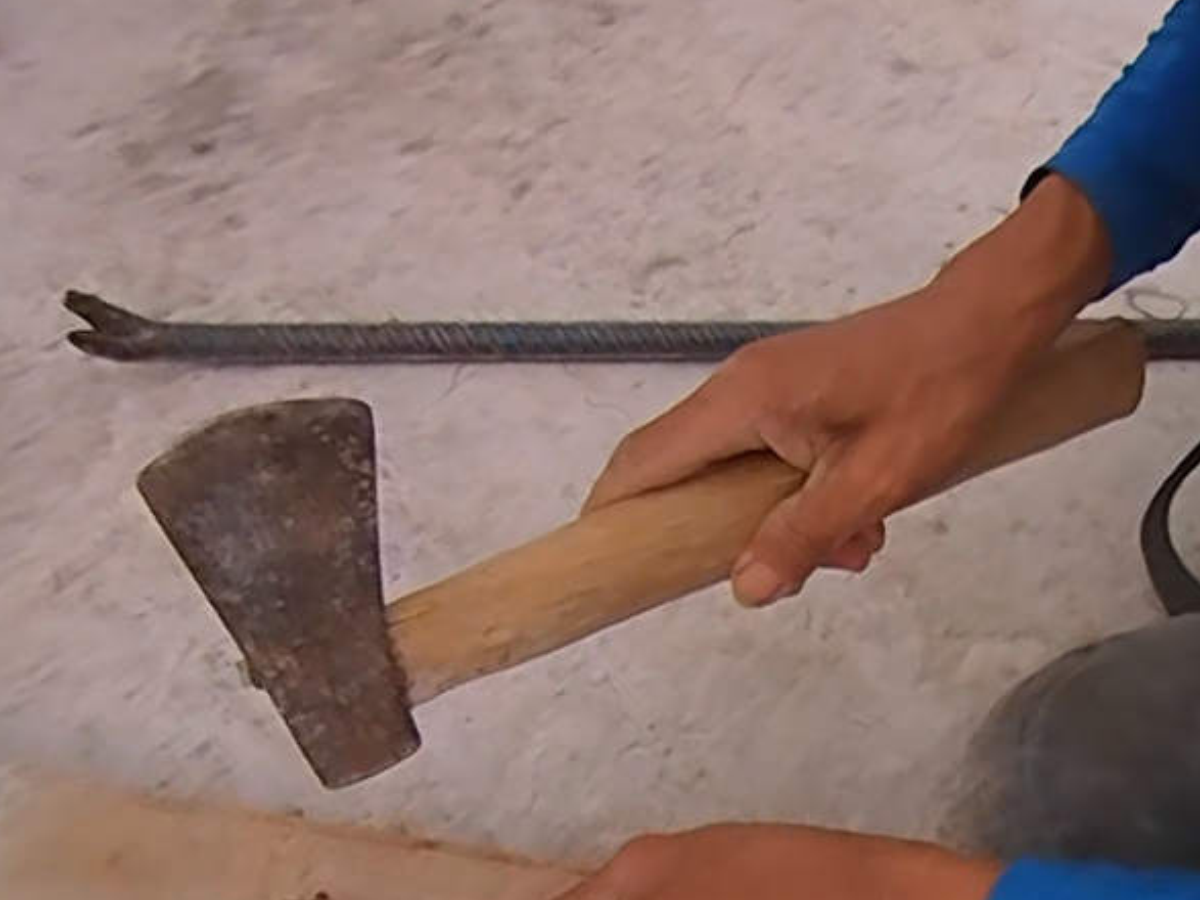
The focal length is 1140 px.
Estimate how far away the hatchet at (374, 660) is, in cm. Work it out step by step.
Edges: (288, 732), (1134, 328)
True size ≈ 31.4 cm
Size in the image = √((1134 − 288)² + (732 − 328)²) = 938 px
Depth = focal length × true size ÷ size in the image = 1140 × 31.4 ÷ 938 = 38.2 cm
